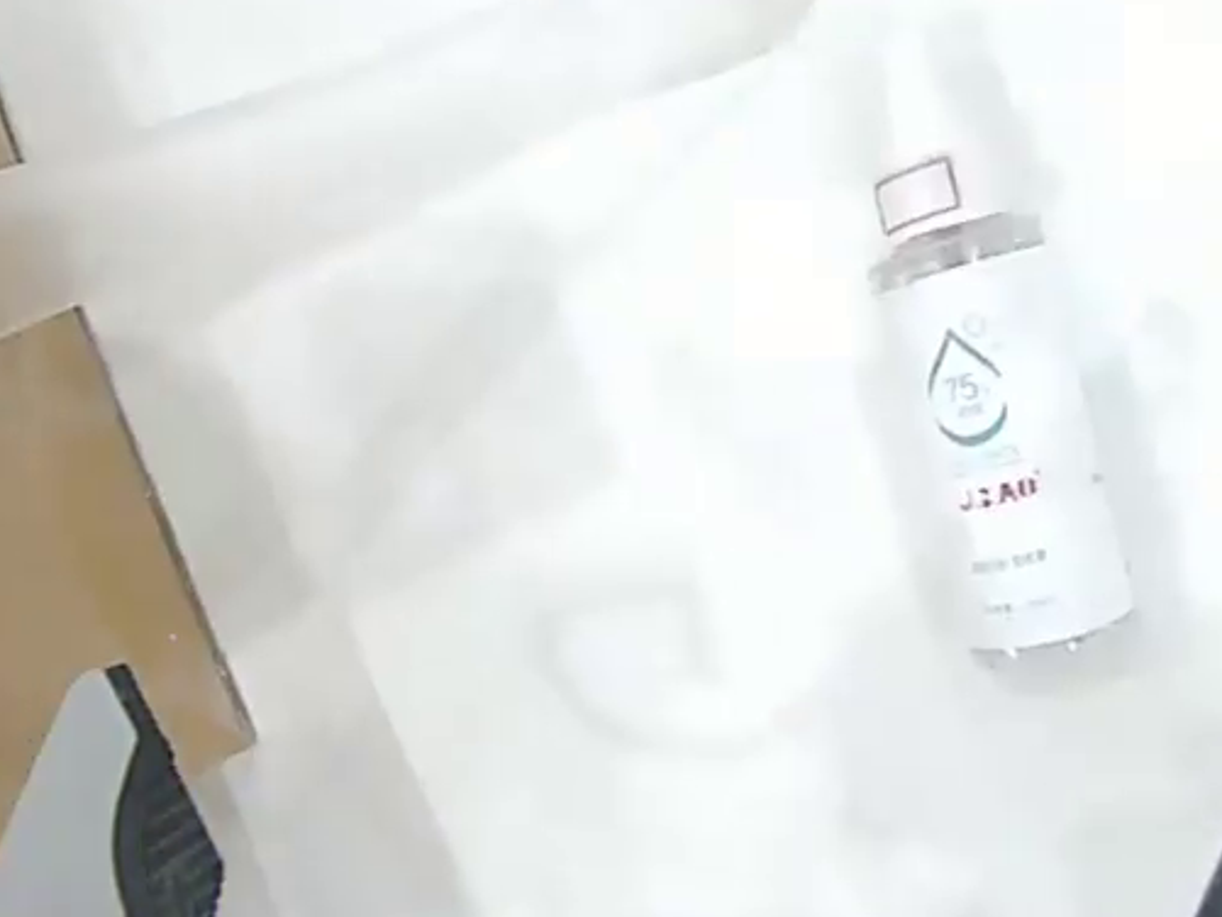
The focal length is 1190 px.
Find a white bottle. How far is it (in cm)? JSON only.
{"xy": [969, 286], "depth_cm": 24.7}
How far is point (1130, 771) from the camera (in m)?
0.303
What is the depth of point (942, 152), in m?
0.248
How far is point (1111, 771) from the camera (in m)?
0.305
